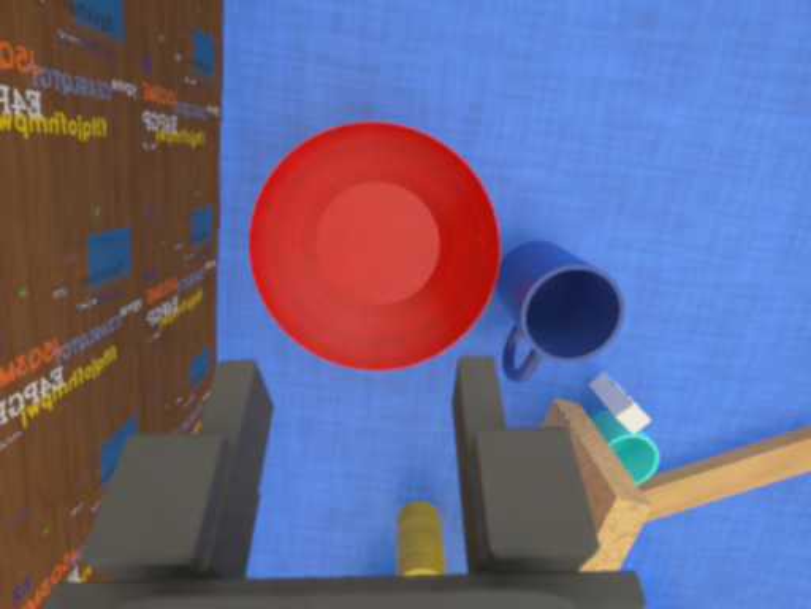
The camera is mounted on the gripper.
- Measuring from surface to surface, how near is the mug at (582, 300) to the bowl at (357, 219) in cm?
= 1
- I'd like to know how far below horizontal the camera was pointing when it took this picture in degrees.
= 73
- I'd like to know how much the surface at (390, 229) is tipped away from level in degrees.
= 0
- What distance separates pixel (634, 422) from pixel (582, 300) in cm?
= 10
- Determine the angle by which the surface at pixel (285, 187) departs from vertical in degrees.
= 42
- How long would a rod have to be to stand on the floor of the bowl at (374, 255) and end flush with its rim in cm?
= 4
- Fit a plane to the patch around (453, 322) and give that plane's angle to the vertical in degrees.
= 39
